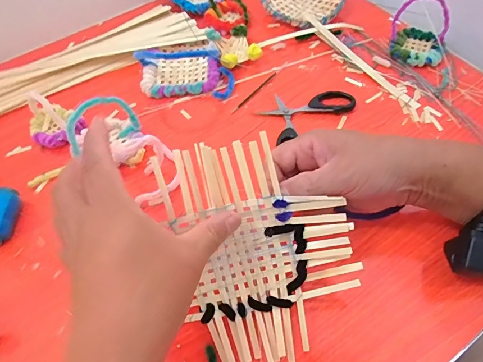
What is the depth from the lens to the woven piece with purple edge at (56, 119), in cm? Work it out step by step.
Edges: (29, 122), (86, 122)
True span parallel to the image plane ≈ 6.2 cm
Span in the image = 86 − 29 = 57 px
Focal length ≈ 340 px
Distance = focal length × true span ÷ span in the image = 340 × 6.2 ÷ 57 = 37.0 cm
